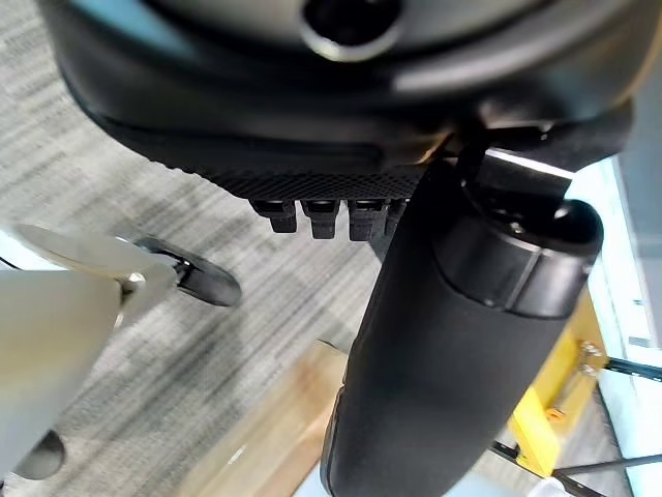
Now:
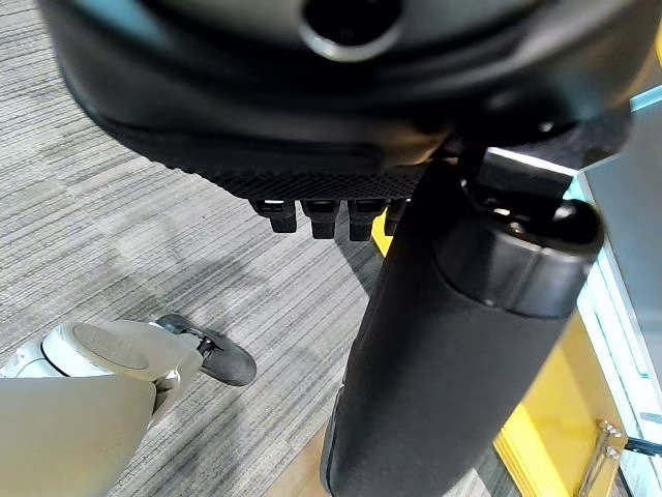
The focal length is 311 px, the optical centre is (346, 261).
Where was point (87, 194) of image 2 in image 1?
[41, 108]
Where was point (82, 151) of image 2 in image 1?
[29, 60]
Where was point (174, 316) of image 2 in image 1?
[149, 239]
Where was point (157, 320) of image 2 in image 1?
[132, 242]
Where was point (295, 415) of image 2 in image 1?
[282, 335]
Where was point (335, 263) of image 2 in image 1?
hidden
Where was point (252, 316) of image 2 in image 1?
[233, 241]
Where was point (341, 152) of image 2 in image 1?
on the gripper
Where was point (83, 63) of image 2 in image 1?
on the gripper
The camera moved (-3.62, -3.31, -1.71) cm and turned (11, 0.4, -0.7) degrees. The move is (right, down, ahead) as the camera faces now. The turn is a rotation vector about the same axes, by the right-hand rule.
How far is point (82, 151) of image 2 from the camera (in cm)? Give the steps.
In image 1: (29, 60)
Lens distortion: too large to triangulate
Estimated depth ≈ 51.3 cm
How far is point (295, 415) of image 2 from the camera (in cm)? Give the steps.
In image 1: (282, 335)
Lens distortion: small
Without the rotation = (282, 335) rotated by (-11, -0.4, 0.7) degrees = (274, 401)
Disparity in x = 274 − 295 = -21 px
Pixels from centre = 274 − 346 = -72 px
Depth = (focal length × move right − pixels from centre × move ahead) / disparity = (311 × (-3.62) − (-72) × (-1.71)) / (-21) = (-1125.82 − 123.12) / (-21) = -1248.94 / (-21) = 59.5 cm
